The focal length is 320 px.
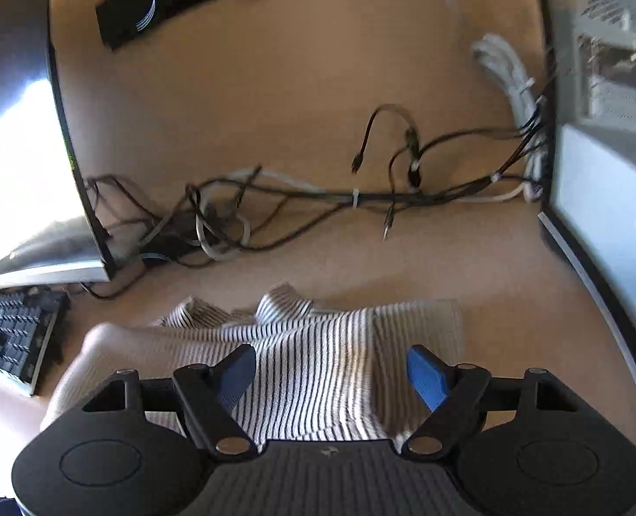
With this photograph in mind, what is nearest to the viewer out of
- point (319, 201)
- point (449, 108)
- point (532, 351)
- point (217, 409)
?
point (217, 409)

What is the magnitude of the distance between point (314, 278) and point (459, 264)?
5.27 inches

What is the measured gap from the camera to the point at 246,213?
395 mm

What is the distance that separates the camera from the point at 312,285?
292 mm

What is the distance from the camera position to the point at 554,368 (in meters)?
0.166

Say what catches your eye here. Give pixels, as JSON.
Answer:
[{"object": "glass-sided computer case", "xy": [609, 153]}]

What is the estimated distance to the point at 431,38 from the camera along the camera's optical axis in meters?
0.256

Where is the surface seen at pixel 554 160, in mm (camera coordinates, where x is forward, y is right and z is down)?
(232, 216, -94)

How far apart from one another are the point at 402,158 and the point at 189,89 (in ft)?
0.847

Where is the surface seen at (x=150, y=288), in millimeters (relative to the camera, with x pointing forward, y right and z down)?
(347, -198, 34)

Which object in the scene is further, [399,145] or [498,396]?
[399,145]

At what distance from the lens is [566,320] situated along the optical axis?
193mm

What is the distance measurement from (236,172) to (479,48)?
11.61 inches

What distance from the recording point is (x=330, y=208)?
0.353 meters

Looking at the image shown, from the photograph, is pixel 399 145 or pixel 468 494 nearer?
pixel 468 494

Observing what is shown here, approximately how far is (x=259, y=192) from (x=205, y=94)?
13.6 cm

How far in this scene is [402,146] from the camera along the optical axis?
0.321m

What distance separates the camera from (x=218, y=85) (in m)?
0.318
